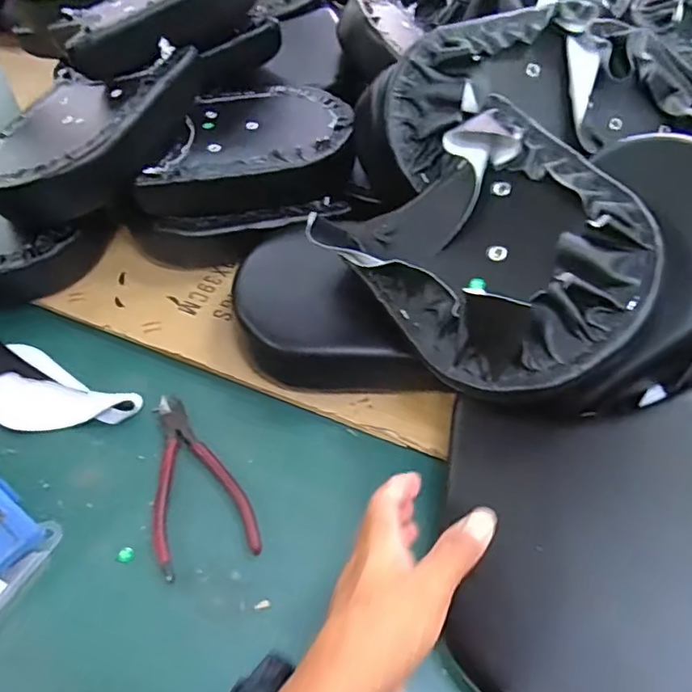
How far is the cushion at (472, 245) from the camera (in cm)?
39.1
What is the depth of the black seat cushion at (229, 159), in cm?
59.3
